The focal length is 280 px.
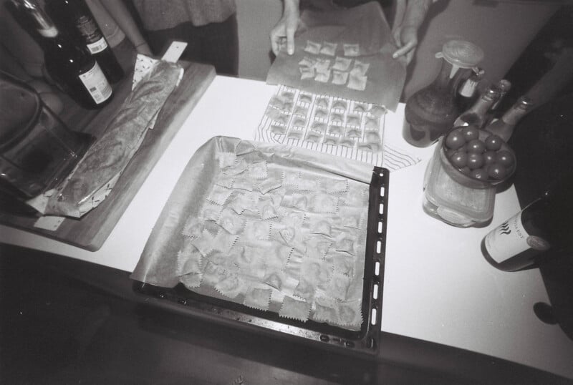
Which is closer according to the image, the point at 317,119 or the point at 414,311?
the point at 414,311

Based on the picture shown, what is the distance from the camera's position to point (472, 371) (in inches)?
22.8

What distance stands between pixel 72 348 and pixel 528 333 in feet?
4.59

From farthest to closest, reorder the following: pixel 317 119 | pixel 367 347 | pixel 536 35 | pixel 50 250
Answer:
1. pixel 536 35
2. pixel 317 119
3. pixel 50 250
4. pixel 367 347

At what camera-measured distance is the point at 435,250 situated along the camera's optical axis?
0.68 meters

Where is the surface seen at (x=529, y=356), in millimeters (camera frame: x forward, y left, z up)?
(546, -471, -317)

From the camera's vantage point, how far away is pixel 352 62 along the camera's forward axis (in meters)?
1.06

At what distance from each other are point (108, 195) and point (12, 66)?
0.80 meters

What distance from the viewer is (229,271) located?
0.66 meters

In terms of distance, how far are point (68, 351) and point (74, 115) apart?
0.85 meters

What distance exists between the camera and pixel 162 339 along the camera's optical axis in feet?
3.36

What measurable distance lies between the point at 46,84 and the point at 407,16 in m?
1.40

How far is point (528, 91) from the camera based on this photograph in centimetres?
117

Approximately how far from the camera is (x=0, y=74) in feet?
2.21

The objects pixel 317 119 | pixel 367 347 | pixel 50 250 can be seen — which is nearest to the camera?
pixel 367 347

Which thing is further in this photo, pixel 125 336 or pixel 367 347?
pixel 125 336

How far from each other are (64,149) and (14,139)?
0.12 metres

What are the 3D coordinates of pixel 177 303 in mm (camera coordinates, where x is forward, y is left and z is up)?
(607, 236, -239)

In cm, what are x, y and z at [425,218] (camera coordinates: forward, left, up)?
(73, -36, -7)

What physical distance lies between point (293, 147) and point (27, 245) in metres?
0.73

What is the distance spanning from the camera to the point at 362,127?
0.89 meters

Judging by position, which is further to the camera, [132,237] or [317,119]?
[317,119]

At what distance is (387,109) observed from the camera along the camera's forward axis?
0.93m
